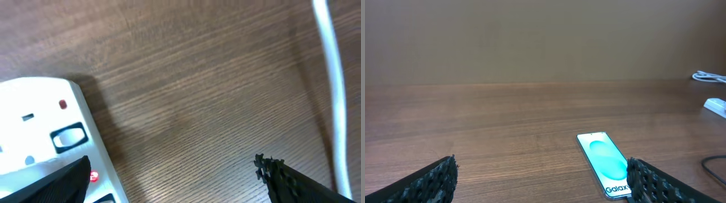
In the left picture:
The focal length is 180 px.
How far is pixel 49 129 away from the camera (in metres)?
0.121

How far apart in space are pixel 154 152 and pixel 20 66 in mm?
129

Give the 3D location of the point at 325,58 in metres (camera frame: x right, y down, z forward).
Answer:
(0.138, -0.041, 0.170)

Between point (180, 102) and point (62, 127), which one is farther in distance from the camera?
point (180, 102)

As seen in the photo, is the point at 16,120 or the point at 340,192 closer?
the point at 16,120

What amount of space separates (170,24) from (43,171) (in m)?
0.139

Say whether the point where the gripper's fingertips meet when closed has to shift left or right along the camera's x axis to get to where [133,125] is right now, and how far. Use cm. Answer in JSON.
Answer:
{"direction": "left", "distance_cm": 3.6}

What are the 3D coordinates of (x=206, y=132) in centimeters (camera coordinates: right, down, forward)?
(2.3, 2.6, 15.4)

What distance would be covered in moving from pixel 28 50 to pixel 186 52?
130 mm

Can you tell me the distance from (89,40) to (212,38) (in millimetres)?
105

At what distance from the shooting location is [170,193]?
14.6 cm

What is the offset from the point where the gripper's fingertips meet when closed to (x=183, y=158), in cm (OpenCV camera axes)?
(0.4, 1.2, 5.5)

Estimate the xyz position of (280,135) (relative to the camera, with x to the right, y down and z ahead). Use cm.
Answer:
(8.8, 3.0, 15.9)

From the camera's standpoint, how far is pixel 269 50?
0.545 ft

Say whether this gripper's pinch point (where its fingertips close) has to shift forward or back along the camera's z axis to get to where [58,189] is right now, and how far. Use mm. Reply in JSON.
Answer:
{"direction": "back", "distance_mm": 24}

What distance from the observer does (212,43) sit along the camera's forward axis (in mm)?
162

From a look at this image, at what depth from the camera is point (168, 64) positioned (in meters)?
0.157

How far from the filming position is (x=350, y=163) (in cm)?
16.1

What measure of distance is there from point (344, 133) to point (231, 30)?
0.131m

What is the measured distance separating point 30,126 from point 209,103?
13.0cm

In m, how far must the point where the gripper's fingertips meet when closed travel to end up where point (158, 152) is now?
0.057

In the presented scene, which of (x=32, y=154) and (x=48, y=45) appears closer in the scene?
(x=32, y=154)

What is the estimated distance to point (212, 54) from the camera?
0.161 m

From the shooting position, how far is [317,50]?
17.0 cm

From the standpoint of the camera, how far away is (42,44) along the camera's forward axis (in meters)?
0.150
